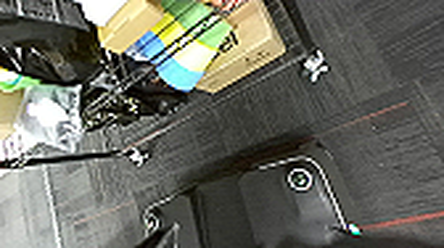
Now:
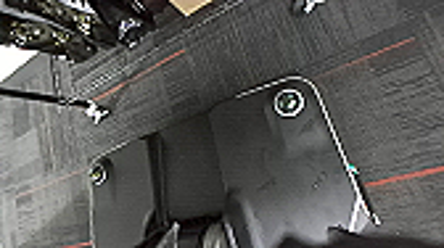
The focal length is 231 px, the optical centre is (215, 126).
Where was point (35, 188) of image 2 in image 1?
[90, 217]
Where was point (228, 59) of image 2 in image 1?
[248, 113]
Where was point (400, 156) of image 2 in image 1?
[401, 203]
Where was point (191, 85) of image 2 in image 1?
[218, 134]
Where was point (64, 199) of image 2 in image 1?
[116, 227]
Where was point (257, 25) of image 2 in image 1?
[272, 85]
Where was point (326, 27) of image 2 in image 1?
[331, 89]
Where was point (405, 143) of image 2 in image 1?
[406, 191]
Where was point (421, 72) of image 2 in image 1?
[415, 131]
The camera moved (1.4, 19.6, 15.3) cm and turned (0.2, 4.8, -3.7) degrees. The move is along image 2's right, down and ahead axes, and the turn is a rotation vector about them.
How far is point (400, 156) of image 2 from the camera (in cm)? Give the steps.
Match in image 1: (401, 203)
Lens distortion: small
Without the rotation = (401, 203) rotated by (-0.2, -4.8, 3.7) degrees = (366, 210)
Disparity in y = 210 - 156 = 54 px
Pixels from centre = 210 - 126 = 84 px
Depth = (focal length * move down - pixels from centre * move ahead) / disparity = (231 * 19.6 - 84 * 15.3) / 54 = (4527.6 - 1285.2) / 54 = 3242.4 / 54 = 60.0 cm
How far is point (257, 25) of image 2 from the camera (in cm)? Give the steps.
Match in image 1: (272, 85)
Lens distortion: small
Without the rotation = (272, 85) rotated by (-0.2, -4.8, 3.7) degrees = (254, 90)
Disparity in y = 90 - 25 = 65 px
Pixels from centre = 90 - 126 = -36 px
Depth = (focal length * move down - pixels from centre * move ahead) / disparity = (231 * 19.6 - (-36) * 15.3) / 65 = (4527.6 - (-550.8)) / 65 = 5078.4 / 65 = 78.1 cm
